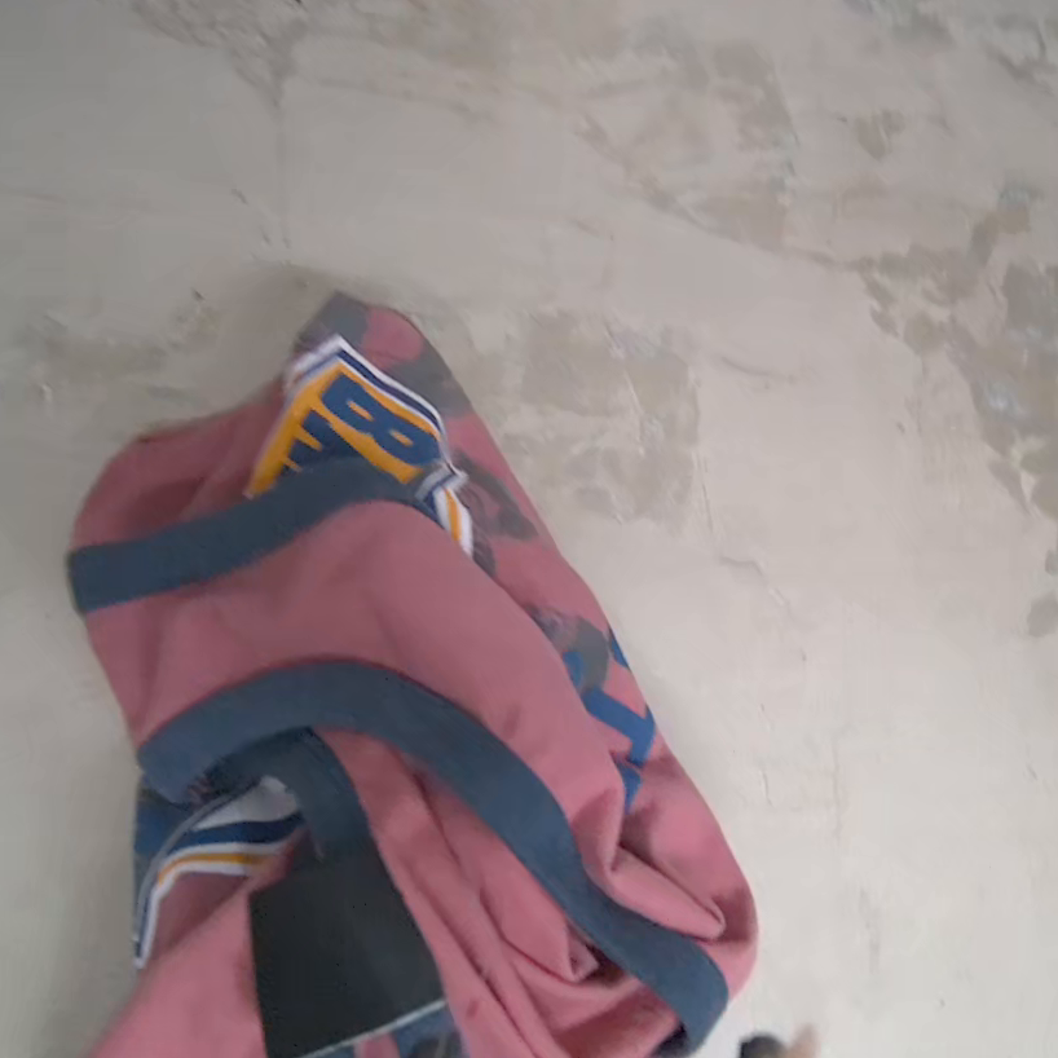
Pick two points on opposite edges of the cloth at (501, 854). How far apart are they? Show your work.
Real size ≈ 17.5 cm
Endpoints: (137, 820), (741, 877)
Apparent size = √((741 - 137)² + (877 - 820)²) = 607 px
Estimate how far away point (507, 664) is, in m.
0.222
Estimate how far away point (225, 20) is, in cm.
36.7
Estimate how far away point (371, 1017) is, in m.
0.201
